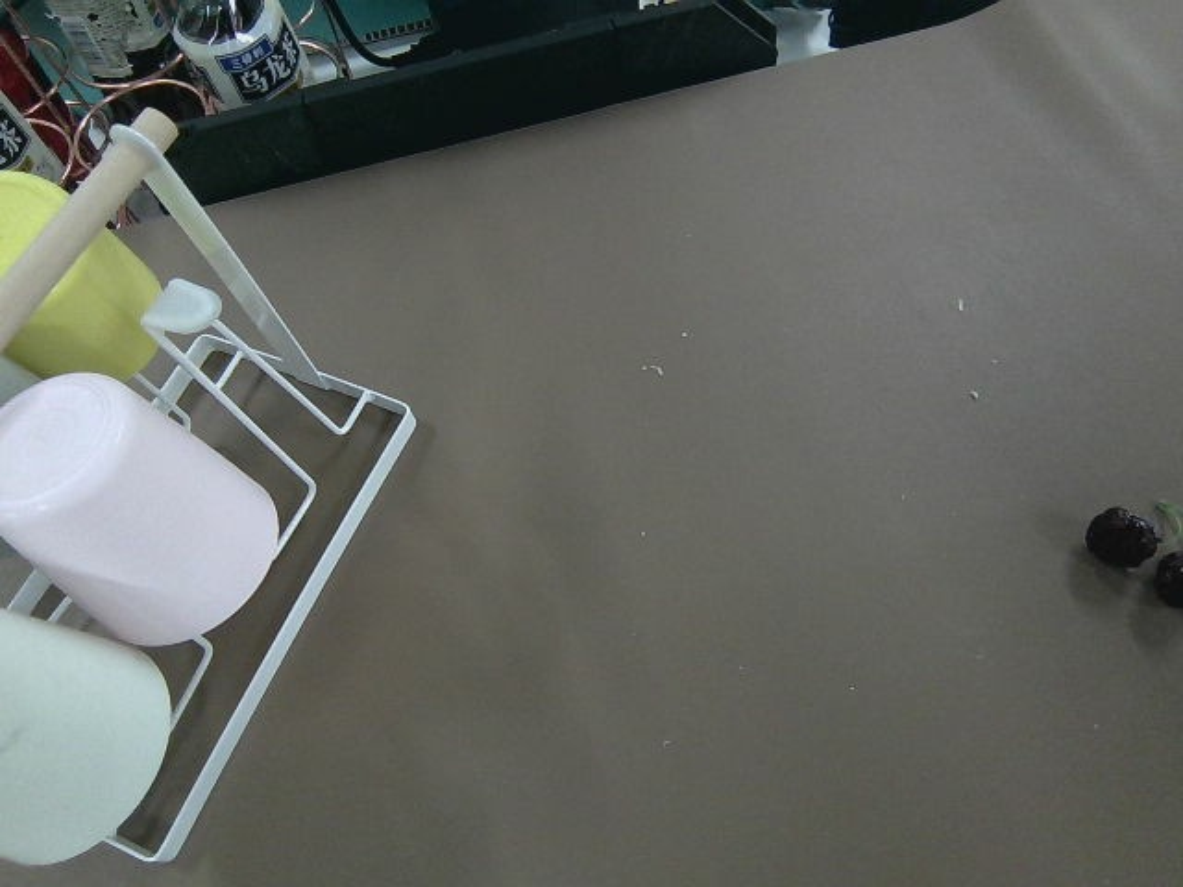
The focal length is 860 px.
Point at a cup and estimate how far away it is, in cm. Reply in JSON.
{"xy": [141, 522], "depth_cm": 27.4}
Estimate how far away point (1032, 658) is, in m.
0.37
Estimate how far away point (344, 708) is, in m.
0.38
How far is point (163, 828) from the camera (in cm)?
36.2
